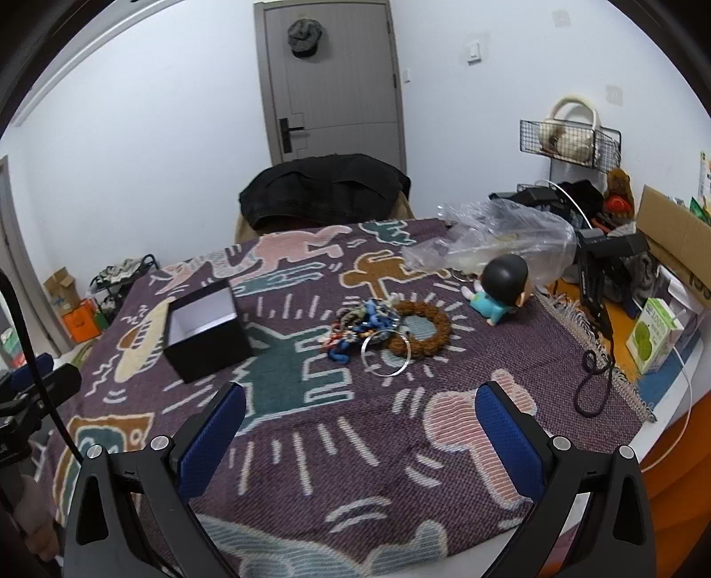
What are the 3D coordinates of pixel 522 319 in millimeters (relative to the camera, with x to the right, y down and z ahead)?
(215, 18, 316)

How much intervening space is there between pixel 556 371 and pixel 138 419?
0.496 m

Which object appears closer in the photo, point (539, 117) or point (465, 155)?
point (539, 117)

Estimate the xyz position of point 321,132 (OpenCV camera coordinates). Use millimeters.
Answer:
(-244, -1089, 1457)

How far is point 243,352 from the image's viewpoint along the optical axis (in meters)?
0.305

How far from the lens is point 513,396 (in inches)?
9.15

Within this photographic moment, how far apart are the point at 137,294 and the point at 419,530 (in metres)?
0.680

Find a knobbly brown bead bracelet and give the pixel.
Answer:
(420,327)

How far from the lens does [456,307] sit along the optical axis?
356mm

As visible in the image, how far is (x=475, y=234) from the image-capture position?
359mm

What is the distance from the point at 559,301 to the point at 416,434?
0.294 m

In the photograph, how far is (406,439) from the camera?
8.43 inches

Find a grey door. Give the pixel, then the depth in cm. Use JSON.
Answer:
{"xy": [331, 85], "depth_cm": 128.3}

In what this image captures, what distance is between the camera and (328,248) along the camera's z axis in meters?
0.548

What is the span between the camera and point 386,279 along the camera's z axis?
16.83 inches

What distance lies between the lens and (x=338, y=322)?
13.77 inches

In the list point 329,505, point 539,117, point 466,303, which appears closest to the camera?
point 329,505

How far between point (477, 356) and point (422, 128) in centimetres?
151.9

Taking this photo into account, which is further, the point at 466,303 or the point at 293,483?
the point at 466,303
